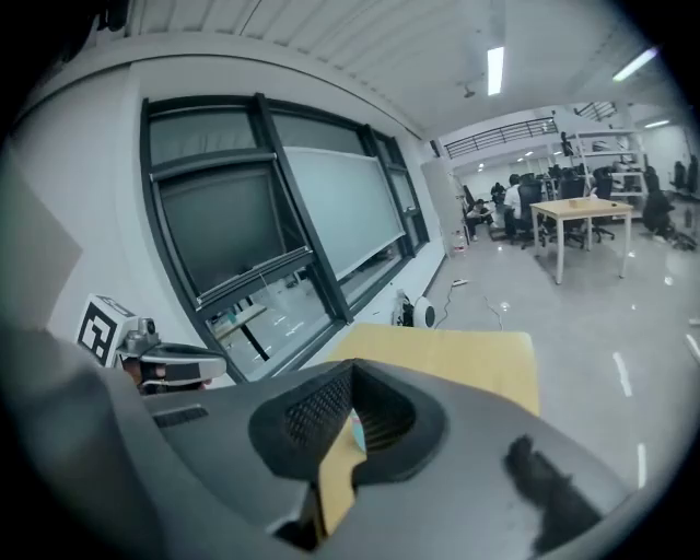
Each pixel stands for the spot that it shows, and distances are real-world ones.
est. distance pixel x=411, y=175 to pixel x=361, y=162: 1.55 meters.
closer one (pixel x=444, y=293, pixel x=448, y=223): Pixel x=444, y=293.
pixel x=350, y=155 depth value: 1.81 meters.
